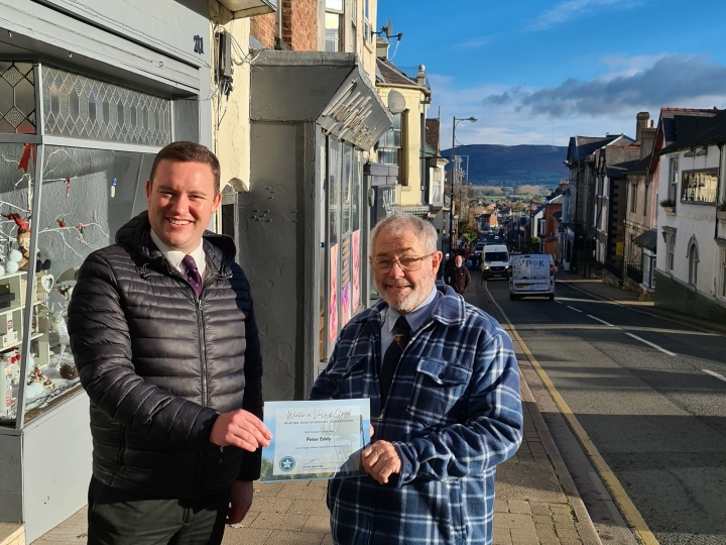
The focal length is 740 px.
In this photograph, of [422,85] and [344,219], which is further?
[422,85]

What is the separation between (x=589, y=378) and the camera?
41.4ft

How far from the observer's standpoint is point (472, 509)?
107 inches

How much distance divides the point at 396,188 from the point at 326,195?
18.6 meters

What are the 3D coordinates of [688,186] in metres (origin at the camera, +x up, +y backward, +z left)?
(3.65, -31.19, -13.75)

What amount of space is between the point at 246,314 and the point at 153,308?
45 cm

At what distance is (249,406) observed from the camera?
2999 mm

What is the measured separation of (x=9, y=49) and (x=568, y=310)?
82.6ft

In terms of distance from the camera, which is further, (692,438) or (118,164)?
(692,438)

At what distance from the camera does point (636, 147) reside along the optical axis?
54.0 m

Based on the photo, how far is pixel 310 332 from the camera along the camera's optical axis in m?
7.01

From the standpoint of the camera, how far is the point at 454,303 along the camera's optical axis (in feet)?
9.31

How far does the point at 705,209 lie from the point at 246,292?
29007mm

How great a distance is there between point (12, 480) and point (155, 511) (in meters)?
1.84

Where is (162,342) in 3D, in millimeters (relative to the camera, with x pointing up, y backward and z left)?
(-246, -2629, 702)

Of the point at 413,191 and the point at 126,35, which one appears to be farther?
the point at 413,191

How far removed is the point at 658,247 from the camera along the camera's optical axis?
36.0 metres

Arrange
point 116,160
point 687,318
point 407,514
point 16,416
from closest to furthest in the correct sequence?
point 407,514
point 16,416
point 116,160
point 687,318

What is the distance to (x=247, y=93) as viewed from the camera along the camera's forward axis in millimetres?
7002

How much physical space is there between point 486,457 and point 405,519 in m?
0.38

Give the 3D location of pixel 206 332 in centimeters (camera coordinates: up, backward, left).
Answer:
(-22, -274, 57)

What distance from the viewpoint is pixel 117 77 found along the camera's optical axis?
17.0ft

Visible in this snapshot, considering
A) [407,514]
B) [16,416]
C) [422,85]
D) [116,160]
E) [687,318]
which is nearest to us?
[407,514]
